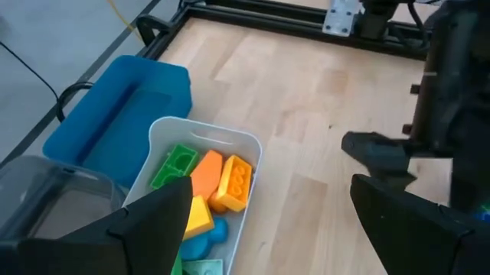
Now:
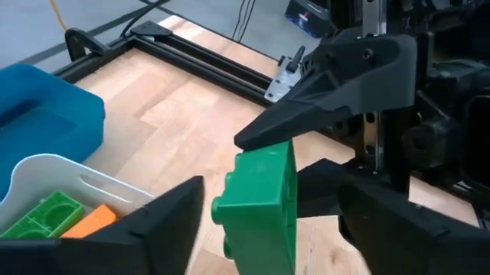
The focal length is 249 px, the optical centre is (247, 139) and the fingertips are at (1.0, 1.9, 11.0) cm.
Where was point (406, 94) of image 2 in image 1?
out of view
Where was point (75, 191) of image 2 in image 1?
[189, 142]
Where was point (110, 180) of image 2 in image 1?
[216, 129]
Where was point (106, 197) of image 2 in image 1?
[212, 143]
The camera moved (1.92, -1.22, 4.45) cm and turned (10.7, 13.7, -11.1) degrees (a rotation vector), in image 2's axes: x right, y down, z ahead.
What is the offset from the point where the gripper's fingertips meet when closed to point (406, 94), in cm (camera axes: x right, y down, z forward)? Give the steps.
Match in image 1: out of view, so can't triangulate
Depth ≈ 10.4 cm
Right of the camera ≈ 6.8 cm
Down from the camera ≈ -1.9 cm
Offset = (right, down, depth) - fingertips = (6.8, -1.9, 10.4) - (1.0, 1.9, 11.0) = (5.8, -3.8, -0.6) cm
Between the fingers? no
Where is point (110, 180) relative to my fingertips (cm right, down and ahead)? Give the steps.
Match in image 1: (216, 129)
Lens distortion: small
With the camera's turn undone = (216, 129) rotated by (-10.7, -13.7, 11.1) degrees = (150, 164)
Parallax in x = 150 - 110 = 40 px
Pixels from centre = 150 - 247 = -97 px
Depth = (focal length * move right - pixels from centre * move ahead) / parallax = (249 * 1.92 - (-97) * 4.45) / 40 = (478.08 - (-431.65)) / 40 = 909.73 / 40 = 22.7 cm
Right of the camera = (x - centre x) * depth / focal length = (110 - 247) * 22.7 / 249 = -12.5 cm
Down from the camera = (y - centre y) * depth / focal length = (180 - 139) * 22.7 / 249 = 3.7 cm
Offset = (right, down, depth) - fingertips = (-12.5, 3.7, 22.7) - (1.0, 1.9, 11.0) = (-13.5, 1.8, 11.7) cm
Between the fingers? no
